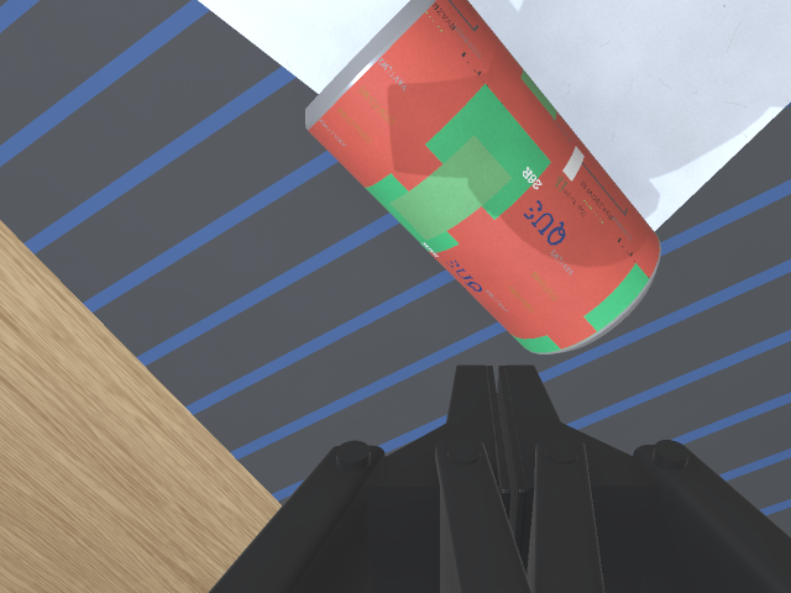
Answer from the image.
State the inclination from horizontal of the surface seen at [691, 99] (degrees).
0 degrees
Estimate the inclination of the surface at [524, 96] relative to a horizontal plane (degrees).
62 degrees
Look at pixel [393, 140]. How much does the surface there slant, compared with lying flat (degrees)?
13 degrees
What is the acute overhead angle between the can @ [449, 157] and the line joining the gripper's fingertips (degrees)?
47 degrees
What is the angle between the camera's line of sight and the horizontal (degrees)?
61 degrees
